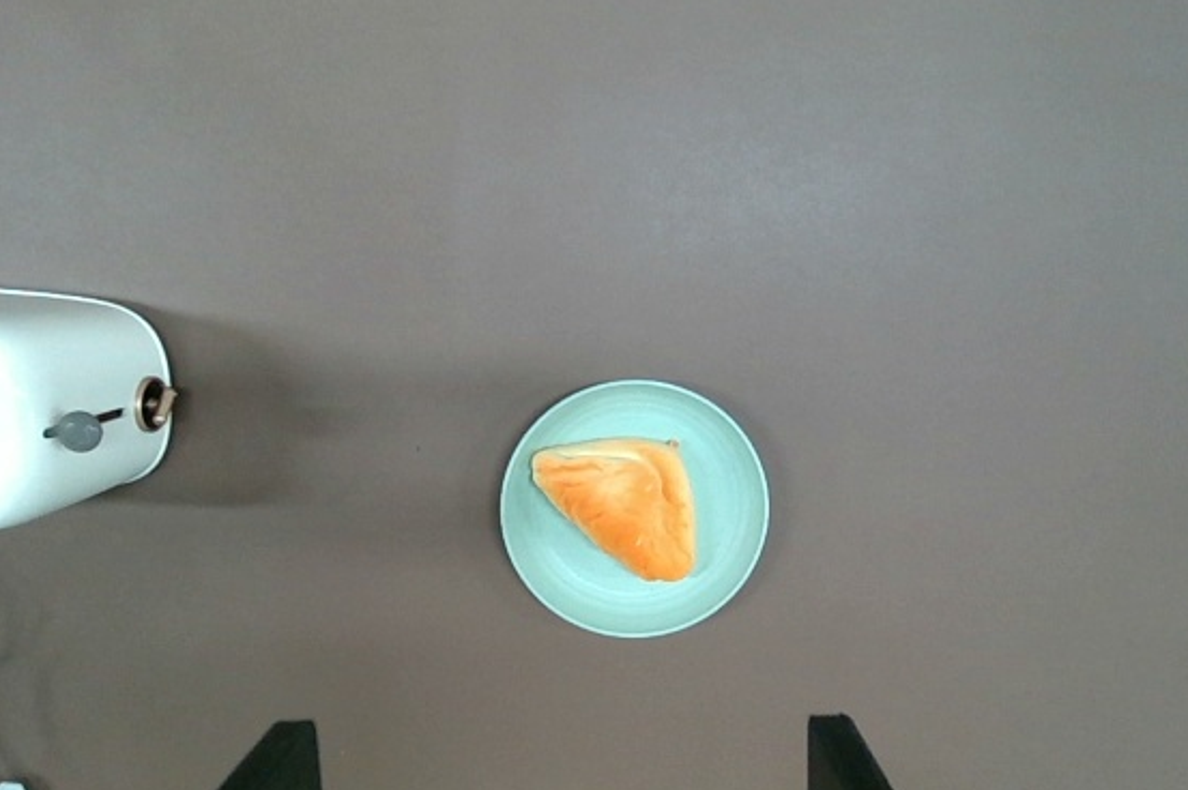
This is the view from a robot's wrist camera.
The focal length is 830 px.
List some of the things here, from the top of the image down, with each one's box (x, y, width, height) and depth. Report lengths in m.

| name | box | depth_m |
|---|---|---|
| light green plate | [501, 380, 268, 258] | 0.632 |
| bread slice | [531, 438, 165, 144] | 0.589 |

